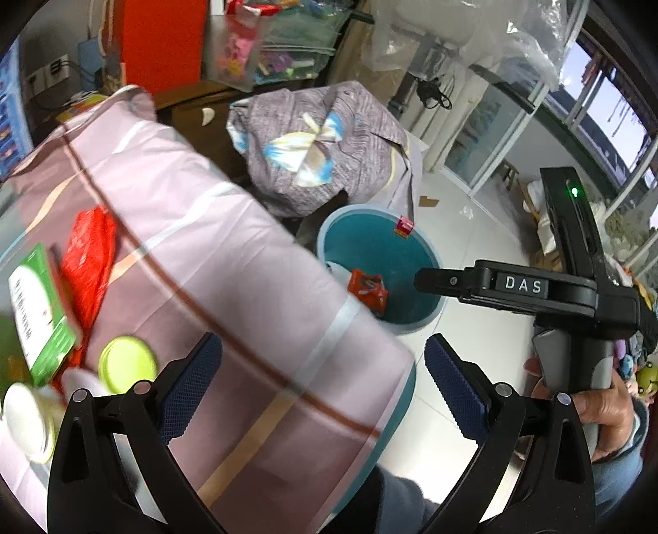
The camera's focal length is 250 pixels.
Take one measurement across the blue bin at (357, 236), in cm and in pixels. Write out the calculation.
True span ≈ 23.2 cm
Opposite edges: (335, 211), (438, 314)
Span in the image = √((438 − 335)² + (314 − 211)²) = 146 px
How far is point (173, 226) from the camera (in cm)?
24.3
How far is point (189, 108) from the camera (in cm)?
43.4
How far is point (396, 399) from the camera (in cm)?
20.0
